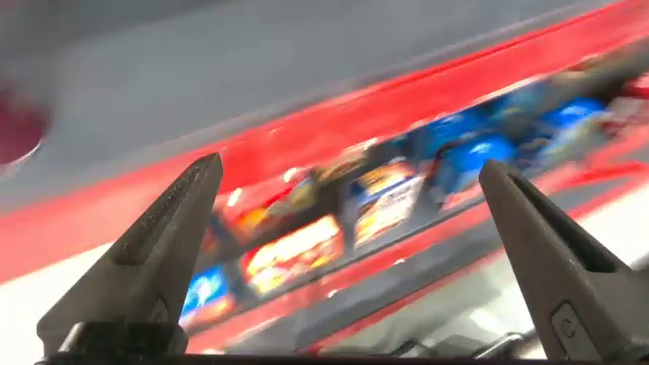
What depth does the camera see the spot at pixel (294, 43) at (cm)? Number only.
23.7
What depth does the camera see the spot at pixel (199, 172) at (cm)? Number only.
10.9
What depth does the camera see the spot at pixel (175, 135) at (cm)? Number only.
19.4
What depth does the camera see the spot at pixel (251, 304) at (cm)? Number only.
49.9
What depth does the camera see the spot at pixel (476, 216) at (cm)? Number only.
65.3
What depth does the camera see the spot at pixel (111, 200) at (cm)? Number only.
18.6
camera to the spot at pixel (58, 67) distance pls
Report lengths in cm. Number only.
22.6
